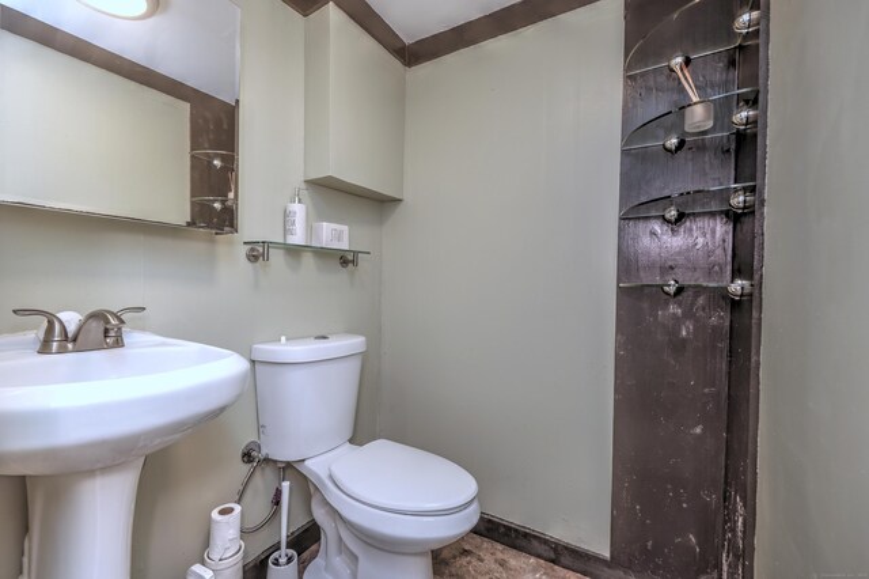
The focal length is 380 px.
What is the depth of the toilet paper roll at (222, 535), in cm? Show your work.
Edges: (227, 503), (222, 559)
Real size ≈ 15.3 cm
Size in the image = √((227 - 222)² + (559 - 503)²) = 56 px
Distance from the camera = focal length · real size / size in the image = 380 · 15.3 / 56 = 103.8 cm
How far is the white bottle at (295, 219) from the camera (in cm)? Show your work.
Edges: (297, 187), (297, 244)
Real size ≈ 19.5 cm
Size in the image = 244 - 187 = 57 px
Distance from the camera = focal length · real size / size in the image = 380 · 19.5 / 57 = 130.0 cm
